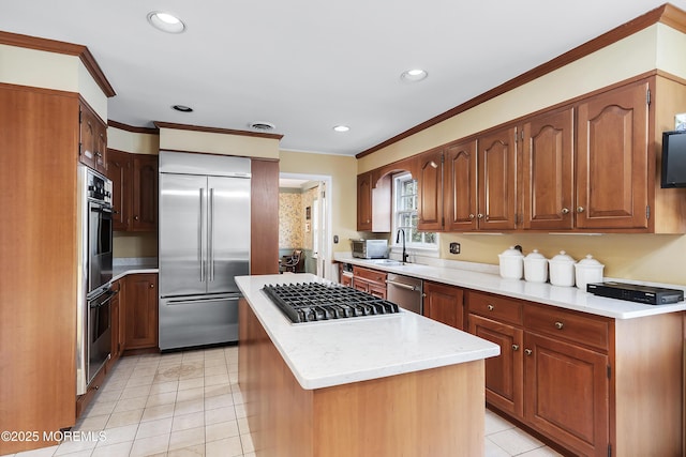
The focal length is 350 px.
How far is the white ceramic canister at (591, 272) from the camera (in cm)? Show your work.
Opposite edges: (585, 256), (585, 290)
Real size ≈ 22.5 cm
Size in the image = 290 - 256 = 34 px
Distance = focal length * real size / size in the image = 350 * 22.5 / 34 = 231.6 cm
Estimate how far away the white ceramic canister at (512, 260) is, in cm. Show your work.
Opposite edges: (515, 245), (515, 279)
Real size ≈ 27.6 cm
Size in the image = 279 - 245 = 34 px
Distance = focal length * real size / size in the image = 350 * 27.6 / 34 = 284.1 cm
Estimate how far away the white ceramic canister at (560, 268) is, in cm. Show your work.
Opposite edges: (561, 250), (561, 286)
Real size ≈ 24.9 cm
Size in the image = 286 - 250 = 36 px
Distance = focal length * real size / size in the image = 350 * 24.9 / 36 = 242.1 cm
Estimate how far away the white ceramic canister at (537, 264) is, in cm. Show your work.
Opposite edges: (536, 249), (536, 283)
Real size ≈ 25.0 cm
Size in the image = 283 - 249 = 34 px
Distance = focal length * real size / size in the image = 350 * 25.0 / 34 = 257.4 cm
